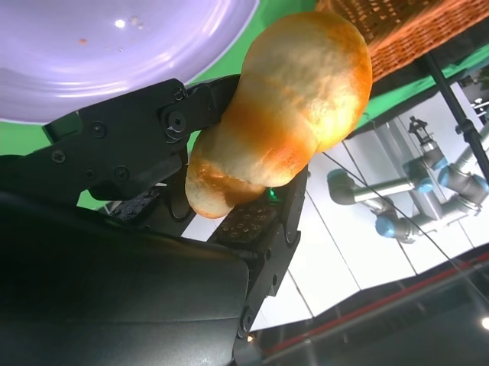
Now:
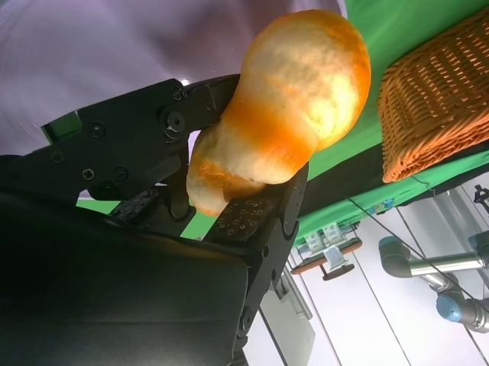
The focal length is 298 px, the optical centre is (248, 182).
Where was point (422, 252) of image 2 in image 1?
[364, 179]
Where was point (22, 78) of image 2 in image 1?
out of view
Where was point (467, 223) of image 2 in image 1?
[402, 152]
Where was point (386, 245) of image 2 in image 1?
[334, 177]
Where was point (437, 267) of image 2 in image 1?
[376, 192]
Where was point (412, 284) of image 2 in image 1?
[356, 208]
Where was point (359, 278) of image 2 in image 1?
[309, 208]
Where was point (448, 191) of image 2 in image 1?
[388, 124]
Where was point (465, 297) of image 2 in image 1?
[399, 216]
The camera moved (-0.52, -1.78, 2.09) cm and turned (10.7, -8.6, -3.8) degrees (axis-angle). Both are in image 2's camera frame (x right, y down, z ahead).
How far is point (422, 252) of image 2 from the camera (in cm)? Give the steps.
Same point in image 1: (364, 179)
Lens distortion: small
With the camera's turn undone = (364, 179) rotated by (-10.7, 8.6, 3.8) degrees = (420, 247)
Disparity in y = 247 − 252 = -5 px, too small to triangulate
Estimated depth ≈ 169.6 cm
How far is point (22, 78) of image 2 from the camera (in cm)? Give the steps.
Same point in image 1: out of view, so can't triangulate
Estimated depth ≈ 12.3 cm
